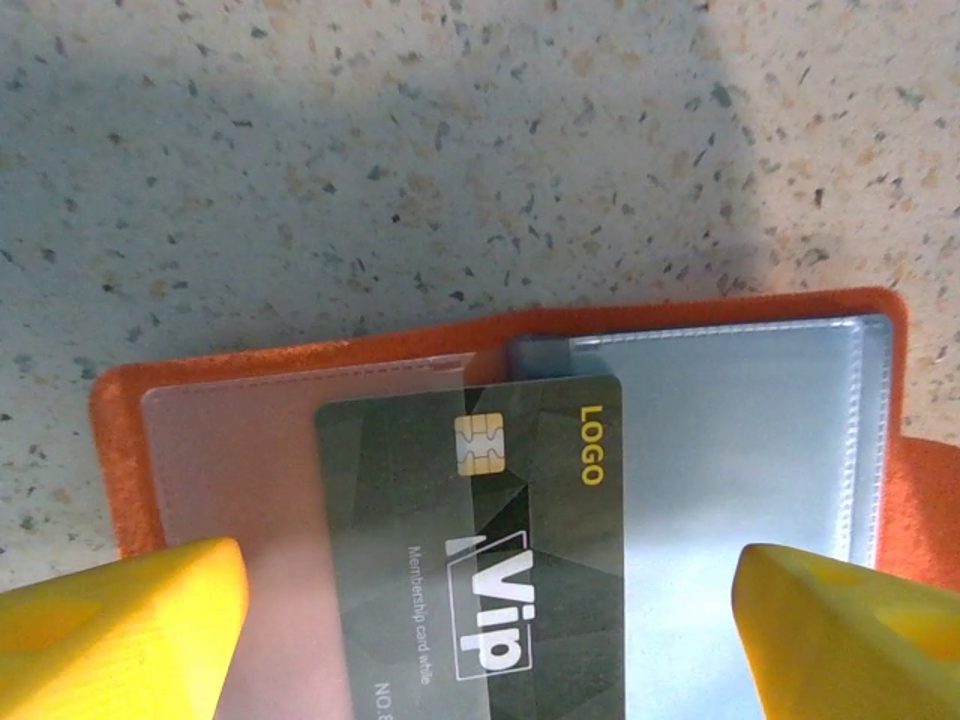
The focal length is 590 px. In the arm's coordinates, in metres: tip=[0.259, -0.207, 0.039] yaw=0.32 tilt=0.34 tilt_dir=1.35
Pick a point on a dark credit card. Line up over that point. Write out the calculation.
Dark credit card: pixel (474, 498)
Going straight down, the gripper lands at: (477, 541)
Offset right in the image ~ -0.001 m
Offset up in the image ~ 0.008 m
Image right, in the arm's axes = (cos(yaw), sin(yaw)) = (cos(0.32), sin(0.32)) = (0.949, 0.315)
Image up, in the arm's axes = (-sin(yaw), cos(yaw)) = (-0.315, 0.949)
Move = offset right * image right + offset up * image up = -0.001 * (0.949, 0.315) + 0.008 * (-0.315, 0.949) = (-0.003, 0.007) m
Target = tip + move = (0.259, -0.207) + (-0.003, 0.007) = (0.256, -0.200) m
Distance to move = sqrt((-0.003)**2 + 0.007**2) = 0.008 m
Lined up already (within 0.02 m)? 0.008 < 0.02, so yes
